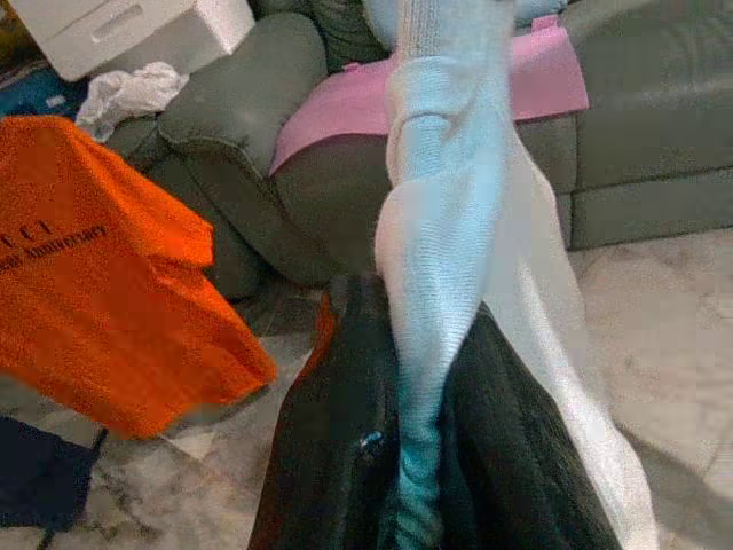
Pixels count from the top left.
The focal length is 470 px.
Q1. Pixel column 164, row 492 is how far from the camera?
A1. 0.952 m

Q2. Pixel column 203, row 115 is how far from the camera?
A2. 0.892 m

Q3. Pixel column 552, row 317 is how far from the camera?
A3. 0.120 m

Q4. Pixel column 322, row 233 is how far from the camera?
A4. 0.984 m

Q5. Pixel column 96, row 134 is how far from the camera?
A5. 0.928 m

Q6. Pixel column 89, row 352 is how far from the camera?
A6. 0.839 m

